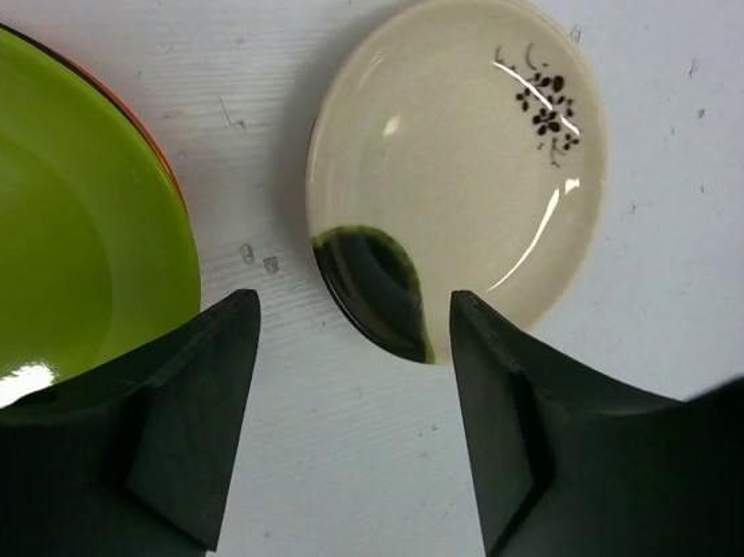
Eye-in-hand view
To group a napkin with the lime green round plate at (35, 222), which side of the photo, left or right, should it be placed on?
Left.
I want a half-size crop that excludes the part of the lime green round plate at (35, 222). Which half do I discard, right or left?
Left.
